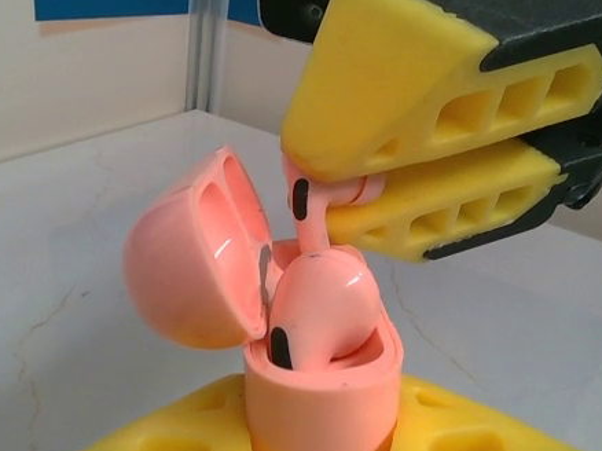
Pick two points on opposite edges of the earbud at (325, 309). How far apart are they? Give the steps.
True size ≈ 1.5 cm
Opposite edges: (271, 309), (381, 309)
Size in the image = 381 - 271 = 110 px
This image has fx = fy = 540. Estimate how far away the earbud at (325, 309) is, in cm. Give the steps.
Distance from the camera = focal length · true size / size in the image = 540 · 1.5 / 110 = 7.4 cm
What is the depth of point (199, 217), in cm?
6.7
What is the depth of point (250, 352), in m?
0.070
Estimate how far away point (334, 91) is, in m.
0.099
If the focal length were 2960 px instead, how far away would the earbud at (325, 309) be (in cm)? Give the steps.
Distance from the camera = focal length · true size / size in the image = 2960 · 1.5 / 110 = 40.4 cm
